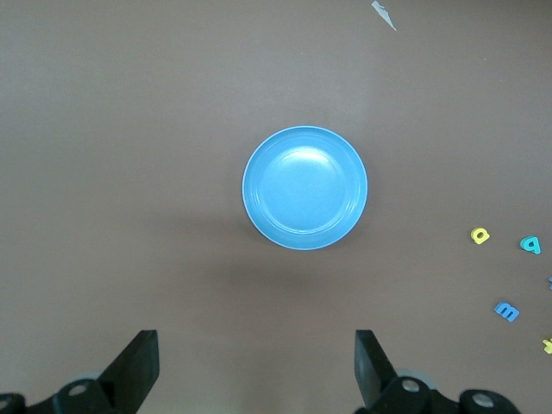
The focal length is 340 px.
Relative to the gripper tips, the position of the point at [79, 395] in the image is lower.
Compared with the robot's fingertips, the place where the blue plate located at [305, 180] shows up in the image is higher.
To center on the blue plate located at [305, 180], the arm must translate right.
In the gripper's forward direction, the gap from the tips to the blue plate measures 0.386 m.
